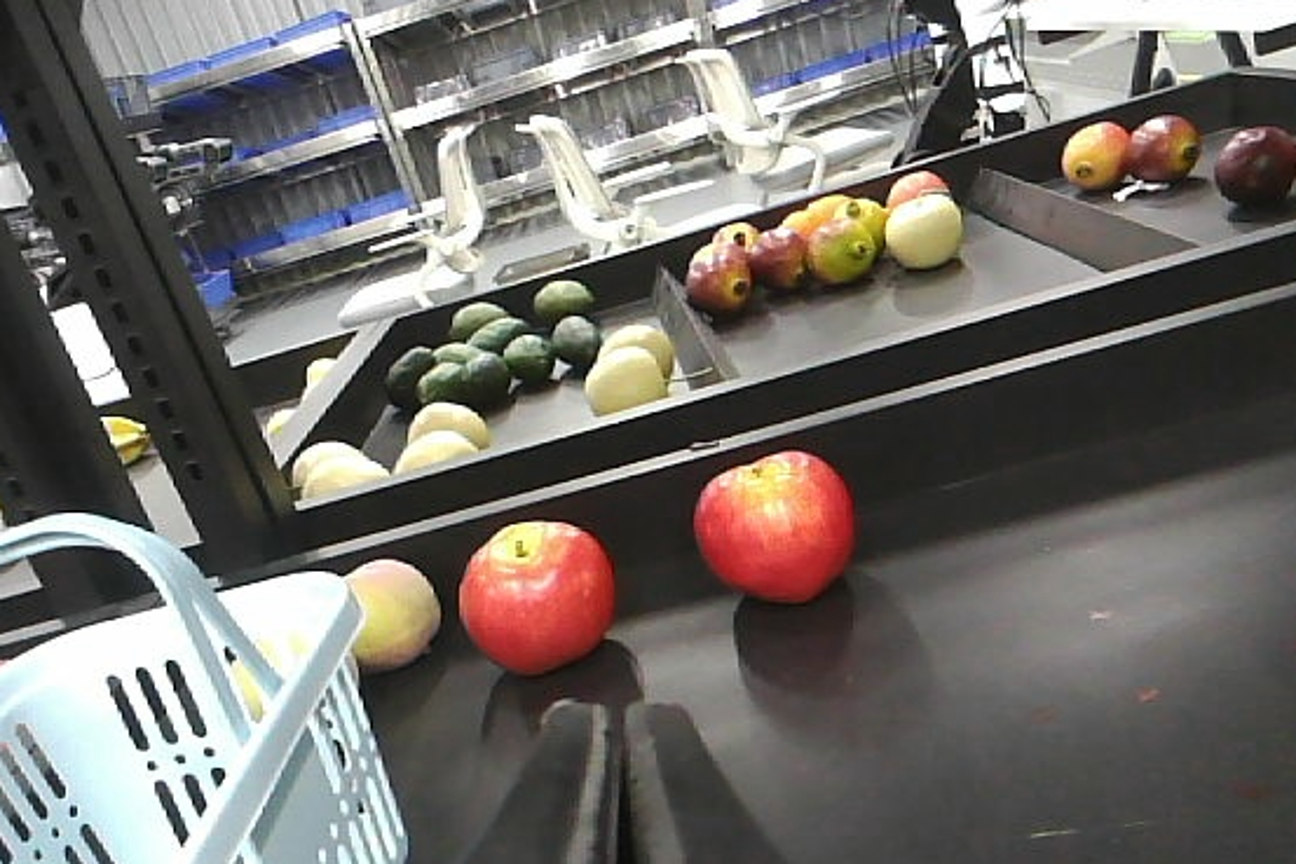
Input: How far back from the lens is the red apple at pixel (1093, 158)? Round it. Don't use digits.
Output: one hundred thirty-six centimetres
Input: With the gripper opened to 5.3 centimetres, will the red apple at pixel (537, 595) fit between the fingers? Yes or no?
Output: no
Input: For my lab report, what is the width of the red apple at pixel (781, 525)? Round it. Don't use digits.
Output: ten centimetres
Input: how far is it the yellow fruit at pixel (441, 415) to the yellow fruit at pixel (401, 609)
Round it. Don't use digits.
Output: thirty-three centimetres
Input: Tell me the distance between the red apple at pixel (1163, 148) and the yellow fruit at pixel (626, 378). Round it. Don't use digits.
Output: seventy-one centimetres
